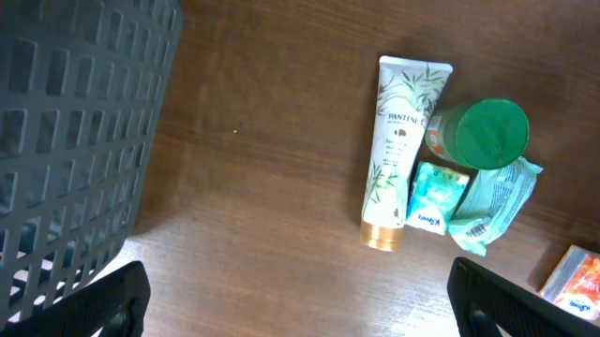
### I'm teleoperating. How do I nudge the gripper in its own frame to get to the tube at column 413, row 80? (Unit: inches)
Right by 4.8 inches, up by 0.6 inches and forward by 10.4 inches.

### How far are the gripper fingertips from the green-lidded jar? (Unit: inches)
9.9 inches.

### Euclidean distance, fingertips → the pale green pouch at column 501, row 190? (Unit: inches)
12.6 inches.

